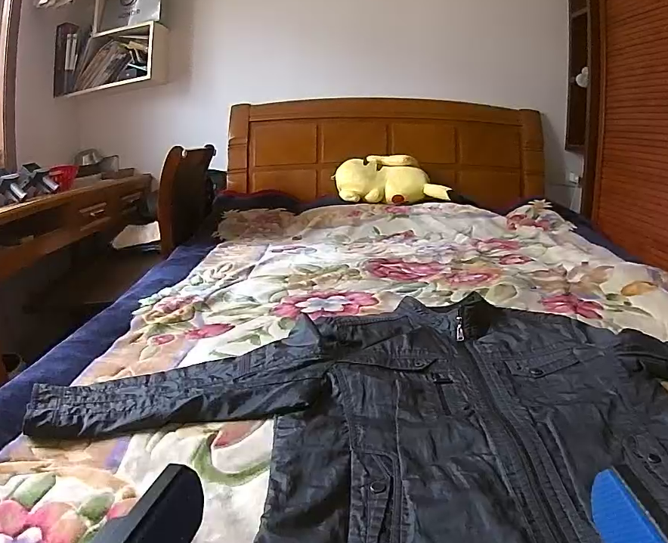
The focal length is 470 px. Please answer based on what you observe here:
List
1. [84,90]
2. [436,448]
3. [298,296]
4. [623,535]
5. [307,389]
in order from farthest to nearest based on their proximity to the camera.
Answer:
[84,90]
[298,296]
[307,389]
[436,448]
[623,535]

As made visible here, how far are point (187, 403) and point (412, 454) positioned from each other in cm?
27.0

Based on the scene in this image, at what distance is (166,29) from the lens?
1821mm

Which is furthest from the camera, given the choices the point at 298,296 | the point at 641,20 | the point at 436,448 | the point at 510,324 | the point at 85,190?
the point at 85,190

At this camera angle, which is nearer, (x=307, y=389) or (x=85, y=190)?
(x=307, y=389)

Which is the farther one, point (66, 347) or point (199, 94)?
point (199, 94)

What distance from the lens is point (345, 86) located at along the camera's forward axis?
1943 millimetres

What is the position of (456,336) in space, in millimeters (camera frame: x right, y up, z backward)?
(180, -95, -659)

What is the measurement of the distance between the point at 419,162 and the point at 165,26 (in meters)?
1.320

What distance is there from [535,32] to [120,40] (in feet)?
6.137

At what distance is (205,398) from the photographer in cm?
51.9

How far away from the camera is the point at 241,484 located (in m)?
0.404

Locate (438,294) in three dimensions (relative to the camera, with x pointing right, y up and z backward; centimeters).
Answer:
(21.2, -4.5, -92.8)

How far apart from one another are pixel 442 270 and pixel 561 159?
1281 mm

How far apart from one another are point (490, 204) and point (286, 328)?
1399mm

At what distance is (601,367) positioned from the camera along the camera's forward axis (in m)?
0.523

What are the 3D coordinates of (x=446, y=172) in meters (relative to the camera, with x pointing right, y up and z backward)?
(0.468, 0.431, -1.907)

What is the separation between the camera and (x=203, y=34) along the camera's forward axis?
6.209ft

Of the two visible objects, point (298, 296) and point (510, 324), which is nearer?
point (510, 324)

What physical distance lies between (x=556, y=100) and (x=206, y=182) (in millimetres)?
1589

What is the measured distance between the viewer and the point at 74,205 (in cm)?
144.4

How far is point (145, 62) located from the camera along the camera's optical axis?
1767 mm

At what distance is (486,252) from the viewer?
1286mm
